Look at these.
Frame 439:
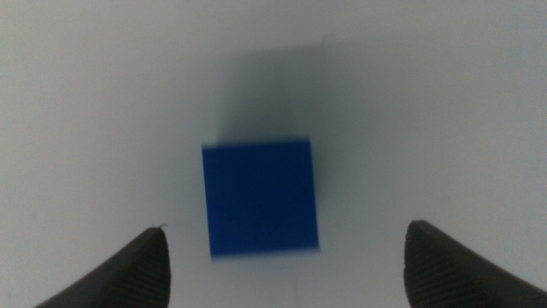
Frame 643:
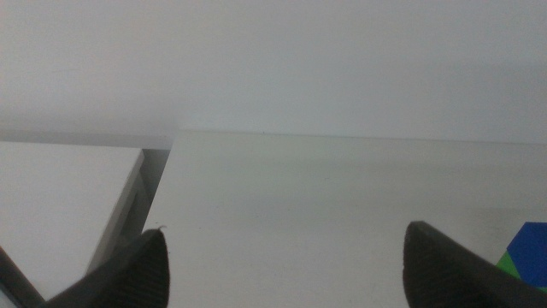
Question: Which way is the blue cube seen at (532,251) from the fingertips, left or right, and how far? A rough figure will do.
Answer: right: 0.27 m

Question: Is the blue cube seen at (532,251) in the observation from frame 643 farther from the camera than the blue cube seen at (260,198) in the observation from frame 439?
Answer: yep

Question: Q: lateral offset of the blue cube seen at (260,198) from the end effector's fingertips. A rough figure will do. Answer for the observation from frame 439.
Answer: left: 0.01 m

